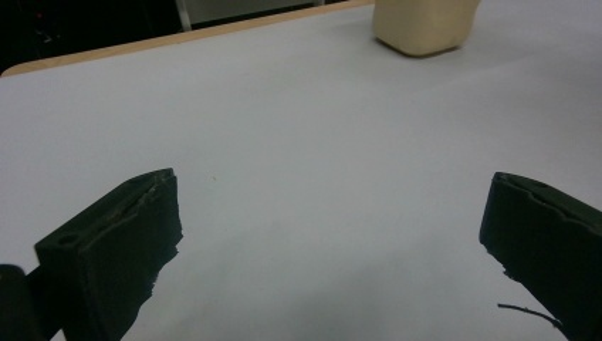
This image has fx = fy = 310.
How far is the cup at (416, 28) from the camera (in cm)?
30.7
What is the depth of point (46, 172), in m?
0.205
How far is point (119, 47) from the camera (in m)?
0.407
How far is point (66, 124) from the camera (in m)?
0.246
